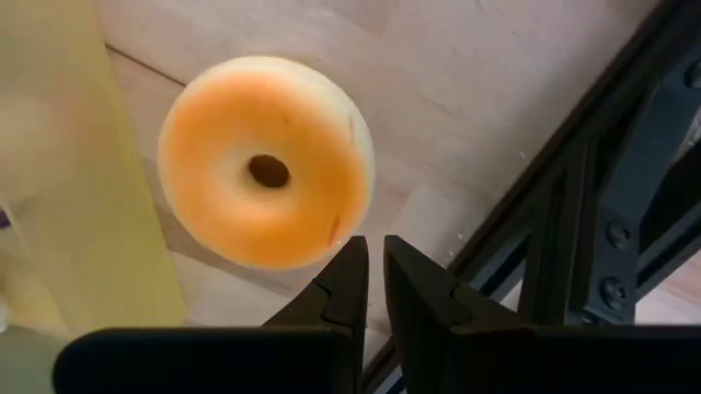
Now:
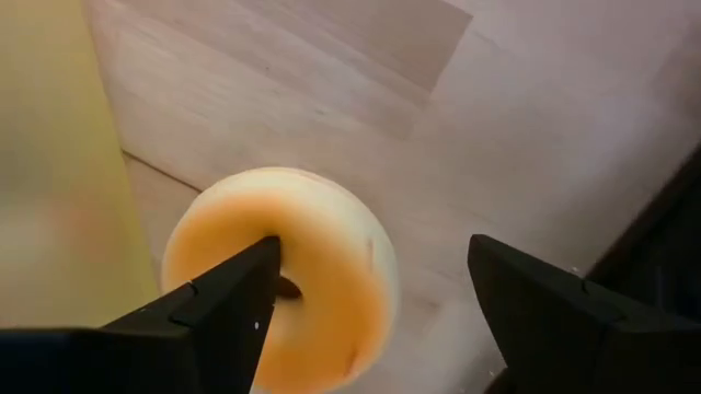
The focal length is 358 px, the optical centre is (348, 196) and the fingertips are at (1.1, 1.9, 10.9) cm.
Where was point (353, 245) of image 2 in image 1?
[335, 120]
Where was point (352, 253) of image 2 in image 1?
[334, 127]
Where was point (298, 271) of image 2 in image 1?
[284, 149]
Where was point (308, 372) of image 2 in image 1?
[294, 246]
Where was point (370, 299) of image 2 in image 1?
[349, 174]
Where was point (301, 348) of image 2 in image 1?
[288, 225]
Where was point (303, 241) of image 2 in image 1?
[290, 120]
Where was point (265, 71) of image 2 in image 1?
out of view
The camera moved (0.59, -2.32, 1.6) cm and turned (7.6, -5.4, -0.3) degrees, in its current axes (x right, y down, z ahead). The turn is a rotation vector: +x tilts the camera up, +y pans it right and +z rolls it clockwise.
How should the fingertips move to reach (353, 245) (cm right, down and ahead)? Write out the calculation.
Same point in image 1: (335, 120)
Lens distortion: small
Corrected for the turn = (335, 120) rotated by (-7.6, 5.4, 0.3) degrees = (369, 169)
Parallax in y = 169 - 245 = -76 px
Pixels from centre = 169 - 196 = -27 px
Depth = (focal length · move down - pixels from centre · move ahead) / parallax = (358 · (-2.32) - (-27) · 1.6) / (-76) = (-830.56 - (-43.2)) / (-76) = -787.36 / (-76) = 10.4 cm
Right of the camera = (x - centre x) · depth / focal length = (353 - 348) · 10.4 / 358 = 0.1 cm
Down from the camera = (y - centre y) · depth / focal length = (245 - 196) · 10.4 / 358 = 1.4 cm
Offset = (right, down, depth) - fingertips = (0.1, 1.4, 10.4) - (1.1, 1.9, 10.9) = (-1.0, -0.5, -0.5) cm
Between the fingers? yes
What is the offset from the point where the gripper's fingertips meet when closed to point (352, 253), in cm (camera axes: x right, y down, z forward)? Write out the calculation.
Same point in image 1: (334, 127)
Lens distortion: small
Corrected for the turn = (334, 127) rotated by (-7.6, 5.4, 0.3) degrees = (368, 175)
Parallax in y = 175 - 253 = -78 px
Pixels from centre = 175 - 196 = -21 px
Depth = (focal length · move down - pixels from centre · move ahead) / parallax = (358 · (-2.32) - (-21) · 1.6) / (-78) = (-830.56 - (-33.6)) / (-78) = -796.96 / (-78) = 10.2 cm
Right of the camera = (x - centre x) · depth / focal length = (352 - 348) · 10.2 / 358 = 0.1 cm
Down from the camera = (y - centre y) · depth / focal length = (253 - 196) · 10.2 / 358 = 1.6 cm
Offset = (right, down, depth) - fingertips = (0.1, 1.6, 10.2) - (1.1, 1.9, 10.9) = (-1.0, -0.3, -0.7) cm
Between the fingers? yes
